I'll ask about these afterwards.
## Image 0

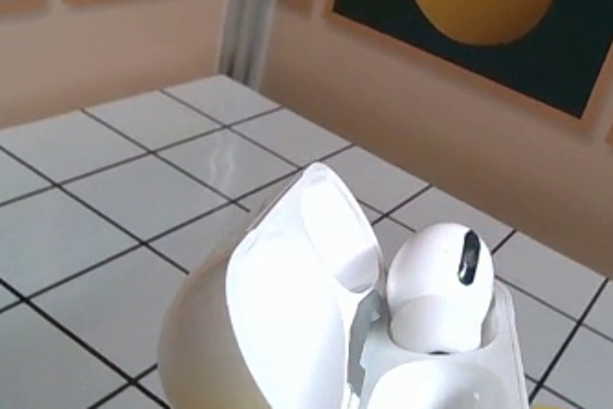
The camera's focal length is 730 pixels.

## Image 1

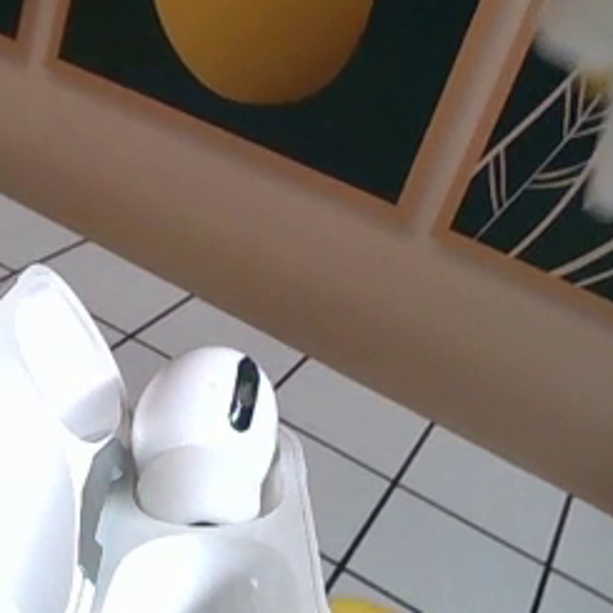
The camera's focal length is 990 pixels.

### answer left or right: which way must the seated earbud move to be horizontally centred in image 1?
right

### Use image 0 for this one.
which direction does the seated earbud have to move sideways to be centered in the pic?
left

